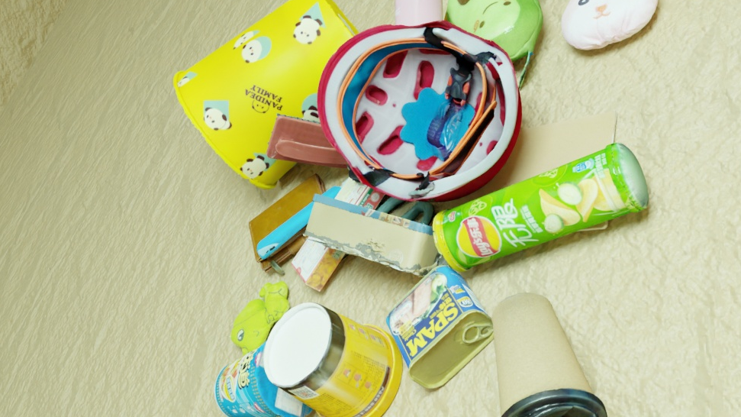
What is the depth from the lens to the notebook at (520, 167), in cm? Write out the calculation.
Edges: (438, 207), (615, 137)
Actual size across the line of sight ≈ 22.0 cm
Apparent size = √((615 - 438)² + (207 - 137)²) = 190 px
Focal length ≈ 700 px
Distance = focal length · actual size / apparent size = 700 · 22.0 / 190 = 81.1 cm
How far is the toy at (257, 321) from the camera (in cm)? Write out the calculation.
Edges: (287, 285), (235, 344)
Actual size across the line of sight ≈ 10.7 cm
Apparent size = √((287 - 235)² + (344 - 285)²) = 79 px
Distance = focal length · actual size / apparent size = 700 · 10.7 / 79 = 94.8 cm
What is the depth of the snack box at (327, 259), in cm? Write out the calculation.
Edges: (366, 185), (303, 281)
Actual size across the line of sight ≈ 15.4 cm
Apparent size = √((366 - 303)² + (281 - 185)²) = 115 px
Distance = focal length · actual size / apparent size = 700 · 15.4 / 115 = 93.7 cm
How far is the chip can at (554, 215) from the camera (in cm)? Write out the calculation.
Edges: (438, 252), (642, 170)
Actual size across the line of sight ≈ 22.8 cm
Apparent size = √((642 - 438)² + (252 - 170)²) = 220 px
Distance = focal length · actual size / apparent size = 700 · 22.8 / 220 = 72.5 cm
